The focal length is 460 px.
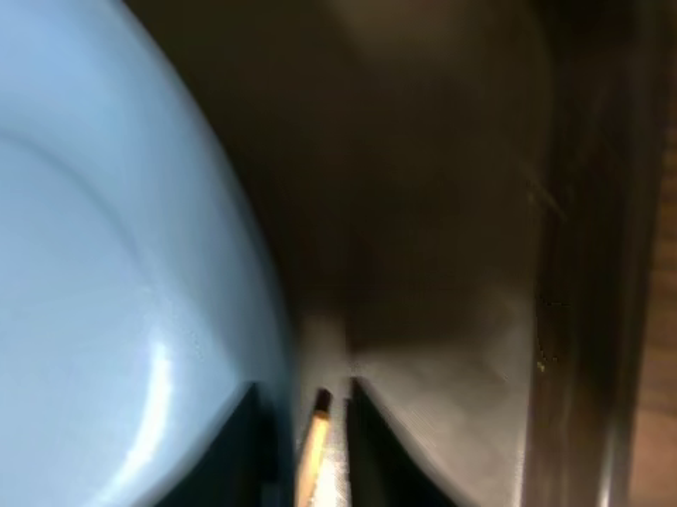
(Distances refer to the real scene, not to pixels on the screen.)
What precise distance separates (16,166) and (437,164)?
108 mm

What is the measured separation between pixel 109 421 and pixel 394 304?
0.084 meters

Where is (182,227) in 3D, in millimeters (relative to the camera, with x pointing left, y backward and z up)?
(40, -114, 7)

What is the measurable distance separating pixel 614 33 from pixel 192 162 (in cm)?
9.9

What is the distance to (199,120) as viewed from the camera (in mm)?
111

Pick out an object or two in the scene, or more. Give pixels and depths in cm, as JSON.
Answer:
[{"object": "plate", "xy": [34, 254], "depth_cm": 11.5}]

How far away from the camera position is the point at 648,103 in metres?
0.104

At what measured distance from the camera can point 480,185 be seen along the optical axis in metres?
0.108

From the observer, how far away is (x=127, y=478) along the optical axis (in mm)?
122

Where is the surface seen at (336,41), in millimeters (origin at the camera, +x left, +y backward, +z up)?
(1, -105, 49)

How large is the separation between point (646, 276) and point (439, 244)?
4.5cm

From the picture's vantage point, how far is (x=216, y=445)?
65 mm

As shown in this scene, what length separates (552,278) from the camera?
0.362ft

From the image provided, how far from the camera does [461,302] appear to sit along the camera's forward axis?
0.112 m

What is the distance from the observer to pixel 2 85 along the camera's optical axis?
0.110 m
